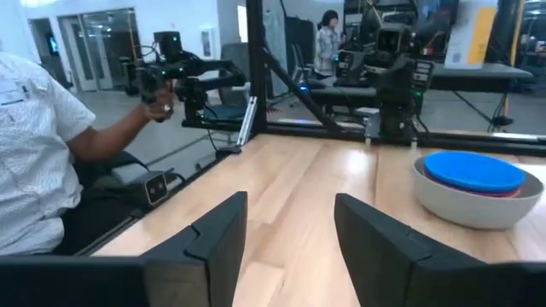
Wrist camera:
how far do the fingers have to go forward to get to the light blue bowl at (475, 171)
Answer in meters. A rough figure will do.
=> Depth-wise, along the approach, the light blue bowl at (475, 171) lies in front of the fingers by 0.27 m.
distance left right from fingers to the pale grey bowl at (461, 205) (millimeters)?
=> The TCP must translate sideways to align with the pale grey bowl at (461, 205), by 250 mm to the right.
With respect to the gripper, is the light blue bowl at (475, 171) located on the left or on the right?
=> Relative to the gripper, the light blue bowl at (475, 171) is on the right.
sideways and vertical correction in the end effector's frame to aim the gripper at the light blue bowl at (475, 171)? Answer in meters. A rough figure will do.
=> Aligning the claw with the light blue bowl at (475, 171) in the tool frame takes 0.29 m to the right and 0.11 m down.
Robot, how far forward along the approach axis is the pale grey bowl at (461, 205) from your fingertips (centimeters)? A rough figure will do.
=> Along the tool axis, the pale grey bowl at (461, 205) sits beyond the tool tip by 23 cm.
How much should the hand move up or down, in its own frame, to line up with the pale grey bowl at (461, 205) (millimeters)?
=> In the gripper's frame, the vertical correction needed to align with the pale grey bowl at (461, 205) is 142 mm down.
